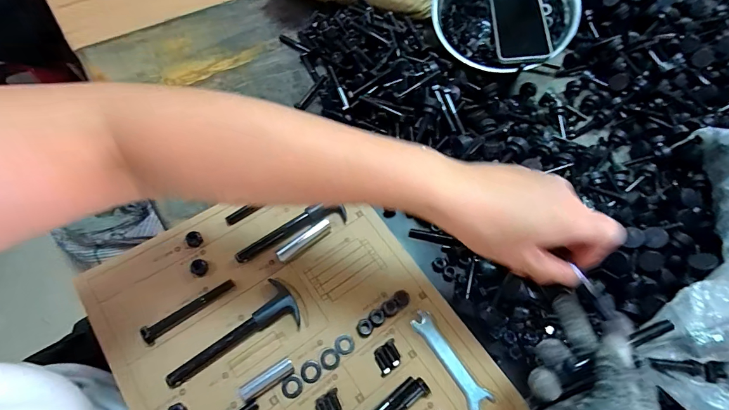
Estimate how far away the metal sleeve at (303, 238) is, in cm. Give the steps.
Edges: (277, 259), (330, 223)
Physical span ≈ 7.1 cm
Apparent span = sqrt((330 - 277)^2 + (259 - 223)^2) = 64 px
Focal length ≈ 360 px
Distance from the camera = focal length * physical span / apparent span = 360 * 7.1 / 64 = 39.9 cm
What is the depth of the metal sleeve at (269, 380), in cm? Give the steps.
Edges: (240, 397), (292, 363)
Physical span ≈ 5.9 cm
Apparent span = sqrt((292 - 240)^2 + (397 - 363)^2) = 62 px
Distance from the camera = focal length * physical span / apparent span = 360 * 5.9 / 62 = 34.3 cm
